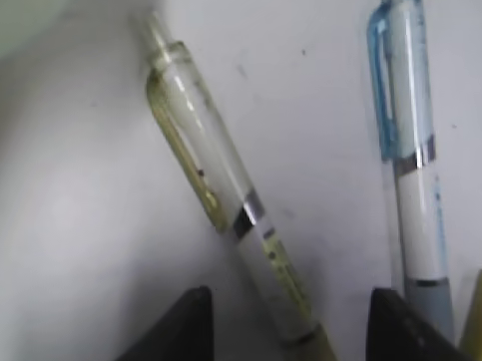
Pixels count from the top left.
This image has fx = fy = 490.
Prompt: Does nudging the blue pen at (411, 184) on its right side, as the camera sees it, move it farther or closer, relative to the beige pen at (250, 241)?
Response: closer

Prompt: If objects were handed over in order from the top of the image to the bottom, which of the beige pen at (250, 241) or the blue pen at (411, 184) would be handed over first?
Response: the blue pen

Prompt: In the horizontal range covered by the blue pen at (411, 184) and the beige pen at (250, 241), is the blue pen at (411, 184) at the left or right end?
Response: right

